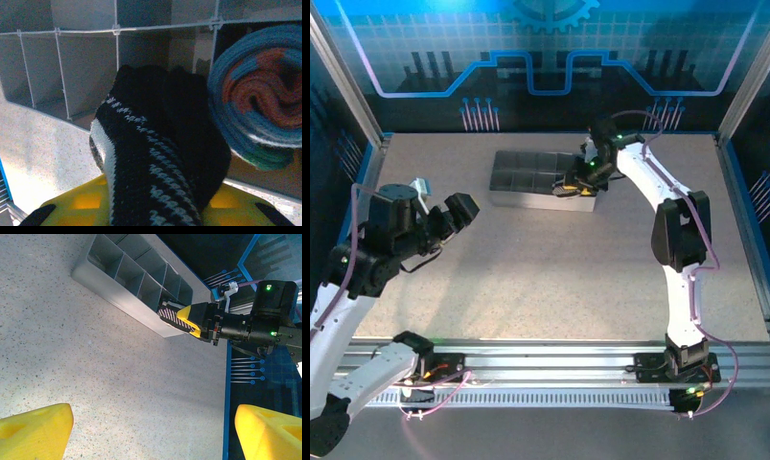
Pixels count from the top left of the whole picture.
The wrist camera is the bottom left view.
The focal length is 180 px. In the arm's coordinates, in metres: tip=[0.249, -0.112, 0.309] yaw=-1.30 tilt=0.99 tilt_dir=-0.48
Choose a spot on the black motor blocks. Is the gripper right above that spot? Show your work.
Black motor blocks: at (276, 304)
Going straight down, the gripper lands at: (23, 390)
Error right in the picture ≈ 0.309 m
Error up in the picture ≈ 0.155 m
Picture right, in the arm's axes = (cos(yaw), sin(yaw)) = (cos(-1.30), sin(-1.30)) = (0.267, -0.964)
Picture up, in the arm's axes = (-sin(yaw), cos(yaw)) = (0.964, 0.267)
Move = error right × picture right + error up × picture up = 0.309 × (0.267, -0.964) + 0.155 × (0.964, 0.267) = (0.232, -0.256) m
New position = tip + move = (0.249, -0.112) + (0.232, -0.256) = (0.481, -0.368) m
Length of the move = √(0.232² + (-0.256)²) = 0.345 m
Lined up (within 0.02 m)? 0.345 ≥ 0.02, so no
